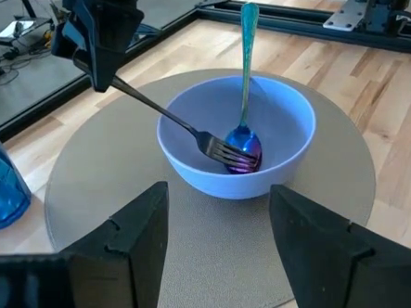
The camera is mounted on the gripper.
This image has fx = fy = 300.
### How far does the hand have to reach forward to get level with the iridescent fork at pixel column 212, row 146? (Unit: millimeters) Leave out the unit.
187

